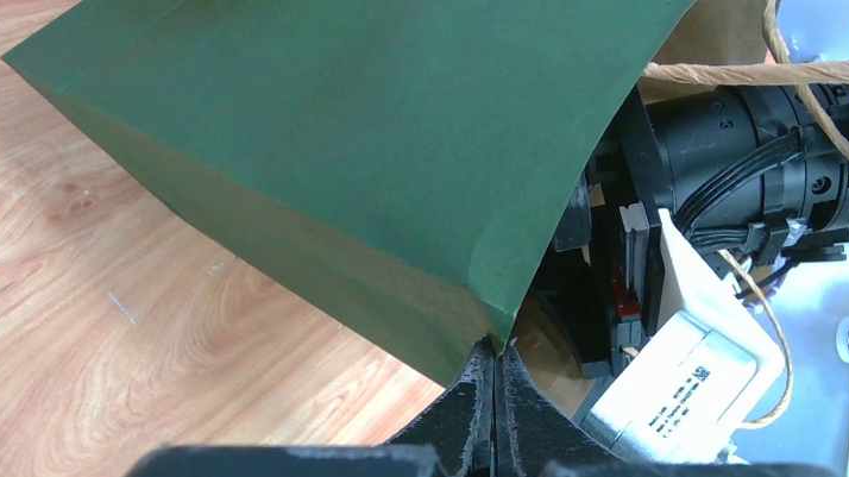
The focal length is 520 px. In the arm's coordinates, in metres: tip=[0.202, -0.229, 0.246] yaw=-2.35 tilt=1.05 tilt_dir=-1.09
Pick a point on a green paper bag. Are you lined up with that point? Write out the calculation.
Green paper bag: pixel (343, 155)
Where the gripper would land if lowered vertically: (334, 338)
Error right in the image ≈ -0.044 m
Error up in the image ≈ 0.054 m
Image right, in the arm's axes = (cos(yaw), sin(yaw)) = (cos(-2.35), sin(-2.35)) = (-0.703, -0.711)
Image up, in the arm's axes = (-sin(yaw), cos(yaw)) = (0.711, -0.703)
Move = error right · image right + error up · image up = -0.044 · (-0.703, -0.711) + 0.054 · (0.711, -0.703) = (0.069, -0.007) m
Target = tip + move = (0.202, -0.229) + (0.069, -0.007) = (0.271, -0.236) m
Distance to move = √(0.069² + (-0.007)²) = 0.069 m
Lined up (within 0.02 m)? 0.069 ≥ 0.02, so no
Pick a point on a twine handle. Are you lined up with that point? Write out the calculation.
Twine handle: pixel (818, 71)
Where the gripper would land if lowered vertically: (334, 338)
Error right in the image ≈ 0.076 m
Error up in the image ≈ 0.079 m
Image right, in the arm's axes = (cos(yaw), sin(yaw)) = (cos(-2.35), sin(-2.35)) = (-0.703, -0.711)
Image up, in the arm's axes = (-sin(yaw), cos(yaw)) = (0.711, -0.703)
Move = error right · image right + error up · image up = 0.076 · (-0.703, -0.711) + 0.079 · (0.711, -0.703) = (0.003, -0.110) m
Target = tip + move = (0.202, -0.229) + (0.003, -0.110) = (0.205, -0.339) m
Distance to move = √(0.003² + (-0.110)²) = 0.110 m
Lined up (within 0.02 m)? 0.110 ≥ 0.02, so no
